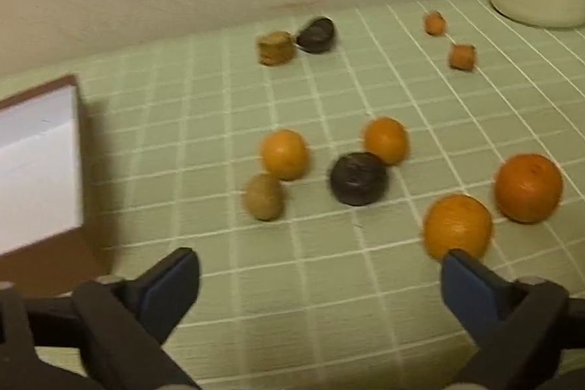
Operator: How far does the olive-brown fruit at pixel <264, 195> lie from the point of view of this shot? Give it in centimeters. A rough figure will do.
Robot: 29
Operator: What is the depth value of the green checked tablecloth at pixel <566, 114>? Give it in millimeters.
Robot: 371
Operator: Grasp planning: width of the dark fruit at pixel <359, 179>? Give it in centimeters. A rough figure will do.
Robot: 4
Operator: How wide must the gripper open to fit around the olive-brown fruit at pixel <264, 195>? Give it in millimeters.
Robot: 27
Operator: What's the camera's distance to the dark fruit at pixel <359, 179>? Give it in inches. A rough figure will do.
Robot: 12
